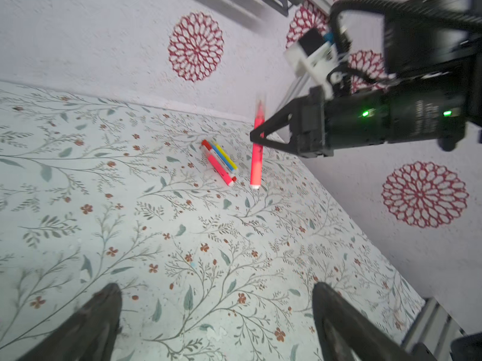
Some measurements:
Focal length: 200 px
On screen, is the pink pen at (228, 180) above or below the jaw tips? above
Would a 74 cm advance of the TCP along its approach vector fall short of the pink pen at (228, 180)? no
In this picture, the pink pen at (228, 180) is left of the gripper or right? right
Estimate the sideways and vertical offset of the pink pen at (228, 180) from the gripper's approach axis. right 2.9 cm; down 14.2 cm
